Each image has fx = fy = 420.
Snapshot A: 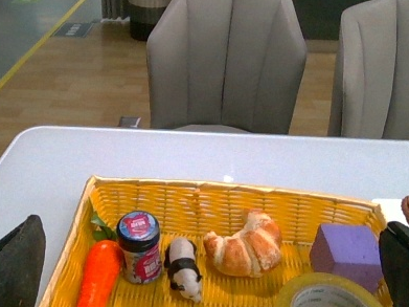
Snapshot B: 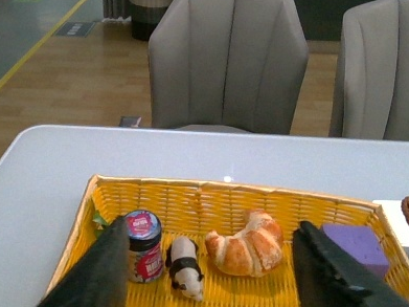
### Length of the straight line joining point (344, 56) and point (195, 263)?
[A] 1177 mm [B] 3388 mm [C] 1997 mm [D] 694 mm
[D]

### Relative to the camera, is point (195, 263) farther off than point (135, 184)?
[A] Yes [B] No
[B]

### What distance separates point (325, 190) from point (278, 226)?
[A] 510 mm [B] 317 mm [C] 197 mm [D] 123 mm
[C]

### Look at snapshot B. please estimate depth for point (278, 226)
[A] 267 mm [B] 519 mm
[B]

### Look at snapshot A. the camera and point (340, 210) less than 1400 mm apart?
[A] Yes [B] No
[A]

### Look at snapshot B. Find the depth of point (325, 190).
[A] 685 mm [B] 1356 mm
[A]

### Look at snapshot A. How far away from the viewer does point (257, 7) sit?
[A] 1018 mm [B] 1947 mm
[A]

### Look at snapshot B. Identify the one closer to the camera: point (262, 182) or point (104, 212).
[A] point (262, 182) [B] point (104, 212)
[B]

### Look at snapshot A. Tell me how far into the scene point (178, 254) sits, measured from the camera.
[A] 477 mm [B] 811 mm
[A]

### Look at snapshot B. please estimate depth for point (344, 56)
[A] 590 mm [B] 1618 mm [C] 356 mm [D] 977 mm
[D]

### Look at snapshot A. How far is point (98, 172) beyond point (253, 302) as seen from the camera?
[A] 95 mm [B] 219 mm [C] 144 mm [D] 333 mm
[B]

